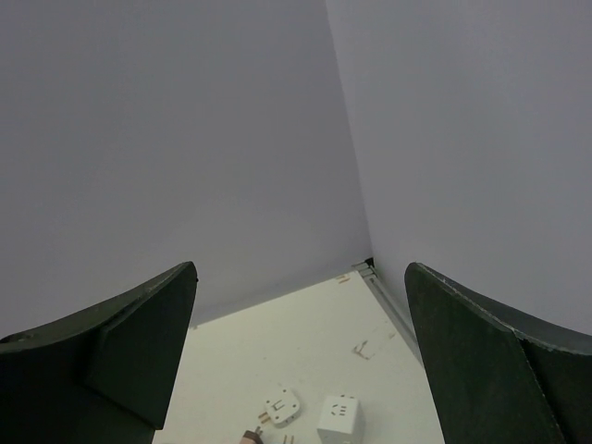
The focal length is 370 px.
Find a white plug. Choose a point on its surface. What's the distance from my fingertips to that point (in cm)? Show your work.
Where the fingertips would meet: at (300, 271), depth ≈ 14.9 cm
White plug: at (339, 425), depth ≈ 55.6 cm
Ahead = object depth - fingertip depth = 55.6 - 14.9 = 40.7 cm
Right of the fingertips ≈ 5.8 cm
Down from the fingertips ≈ 28.7 cm
Total distance = √(ahead² + right² + down²) = √(40.7² + 5.8² + 28.7²) = 50.1 cm
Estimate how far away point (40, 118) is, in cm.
68.8
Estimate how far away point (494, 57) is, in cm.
35.8
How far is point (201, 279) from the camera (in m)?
0.92
